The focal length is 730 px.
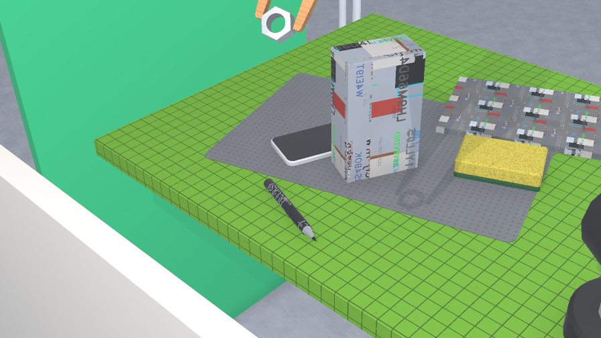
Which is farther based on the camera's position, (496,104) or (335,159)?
(496,104)

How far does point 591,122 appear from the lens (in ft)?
3.334

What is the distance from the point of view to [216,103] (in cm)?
111.4

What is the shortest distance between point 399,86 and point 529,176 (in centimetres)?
19.5

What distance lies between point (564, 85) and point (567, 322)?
543 millimetres

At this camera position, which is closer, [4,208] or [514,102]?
[4,208]

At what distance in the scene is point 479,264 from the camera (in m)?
0.794

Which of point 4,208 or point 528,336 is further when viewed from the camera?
point 528,336

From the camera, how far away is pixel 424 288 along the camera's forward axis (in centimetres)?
76.5

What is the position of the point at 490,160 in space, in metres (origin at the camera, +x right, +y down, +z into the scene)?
(0.238, -0.010, 0.914)

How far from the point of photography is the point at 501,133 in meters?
1.000

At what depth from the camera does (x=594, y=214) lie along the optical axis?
0.649m

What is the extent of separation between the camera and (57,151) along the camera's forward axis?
122.9 centimetres

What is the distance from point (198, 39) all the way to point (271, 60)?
0.197 meters

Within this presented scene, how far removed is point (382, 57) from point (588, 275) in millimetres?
330

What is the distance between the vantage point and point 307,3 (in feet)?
1.498

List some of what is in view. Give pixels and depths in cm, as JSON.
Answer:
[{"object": "sponge", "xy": [501, 162], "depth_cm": 90.9}, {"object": "marker", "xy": [289, 208], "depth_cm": 86.7}, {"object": "nut", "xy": [269, 19], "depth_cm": 46.4}, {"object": "box", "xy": [376, 106], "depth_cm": 87.8}]

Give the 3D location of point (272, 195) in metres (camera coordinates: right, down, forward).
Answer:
(-0.034, 0.033, 0.900)
